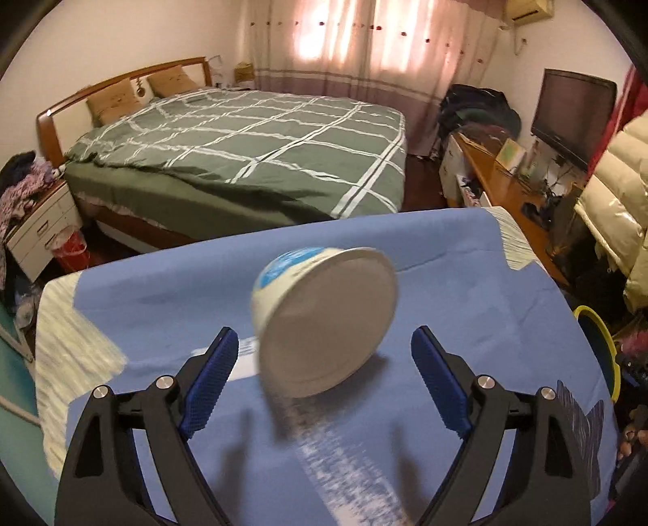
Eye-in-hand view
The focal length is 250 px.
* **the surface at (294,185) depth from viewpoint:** 65.6 cm
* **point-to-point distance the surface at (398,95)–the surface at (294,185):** 243.7 cm
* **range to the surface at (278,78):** 237.7 cm
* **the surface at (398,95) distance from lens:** 217.4 cm
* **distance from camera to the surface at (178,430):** 5.0 cm
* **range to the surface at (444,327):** 19.0 cm
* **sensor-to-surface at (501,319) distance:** 19.8 cm
